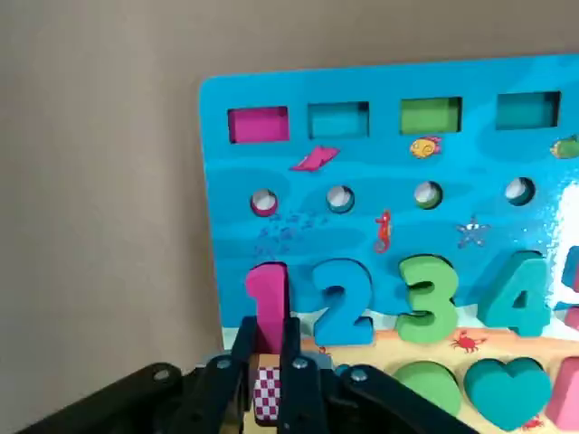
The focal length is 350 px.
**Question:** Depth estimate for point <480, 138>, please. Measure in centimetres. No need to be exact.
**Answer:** 14 centimeters.

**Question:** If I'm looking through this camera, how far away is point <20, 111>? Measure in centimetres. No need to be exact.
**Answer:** 15 centimeters.

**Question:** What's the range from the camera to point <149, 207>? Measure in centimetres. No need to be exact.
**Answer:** 16 centimeters.

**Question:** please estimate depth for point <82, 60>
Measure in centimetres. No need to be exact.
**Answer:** 15 centimeters.

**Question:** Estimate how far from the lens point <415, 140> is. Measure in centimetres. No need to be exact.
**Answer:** 14 centimeters.

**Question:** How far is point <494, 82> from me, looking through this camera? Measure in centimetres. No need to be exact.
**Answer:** 14 centimeters.

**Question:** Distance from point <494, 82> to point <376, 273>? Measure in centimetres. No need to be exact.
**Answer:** 9 centimeters.

